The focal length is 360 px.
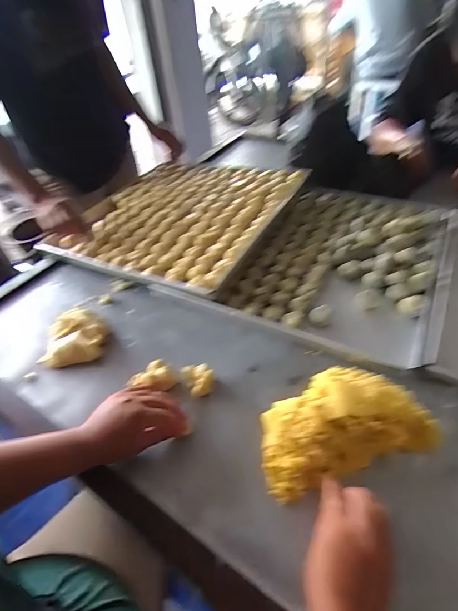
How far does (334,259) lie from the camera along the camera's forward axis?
0.75 m

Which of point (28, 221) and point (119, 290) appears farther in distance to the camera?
point (28, 221)

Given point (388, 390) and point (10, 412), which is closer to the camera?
point (388, 390)

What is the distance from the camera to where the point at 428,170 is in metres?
1.17

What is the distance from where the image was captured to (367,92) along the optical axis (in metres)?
2.36

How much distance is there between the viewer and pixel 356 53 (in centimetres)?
209.2

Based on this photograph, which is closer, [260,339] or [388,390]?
[388,390]

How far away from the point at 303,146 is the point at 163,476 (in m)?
0.82

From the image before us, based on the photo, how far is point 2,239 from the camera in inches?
78.17

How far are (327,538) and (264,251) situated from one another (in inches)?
21.19

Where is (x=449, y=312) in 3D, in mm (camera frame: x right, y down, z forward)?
(530, 17, 854)

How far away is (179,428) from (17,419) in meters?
0.27

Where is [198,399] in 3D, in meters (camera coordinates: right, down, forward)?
(-0.047, 0.145, 0.546)

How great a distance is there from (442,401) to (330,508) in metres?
0.26

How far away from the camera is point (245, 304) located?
2.227 feet

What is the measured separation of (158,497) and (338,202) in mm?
751

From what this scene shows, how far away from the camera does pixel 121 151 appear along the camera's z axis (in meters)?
1.28

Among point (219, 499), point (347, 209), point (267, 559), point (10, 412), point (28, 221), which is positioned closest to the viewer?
point (267, 559)

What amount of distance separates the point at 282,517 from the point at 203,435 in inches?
5.80

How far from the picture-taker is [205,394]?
1.802ft

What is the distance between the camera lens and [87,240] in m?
0.86

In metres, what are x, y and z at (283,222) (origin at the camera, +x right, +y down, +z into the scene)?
(0.122, -0.187, 0.804)

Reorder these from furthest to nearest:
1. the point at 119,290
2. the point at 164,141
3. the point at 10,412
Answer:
the point at 164,141 → the point at 119,290 → the point at 10,412
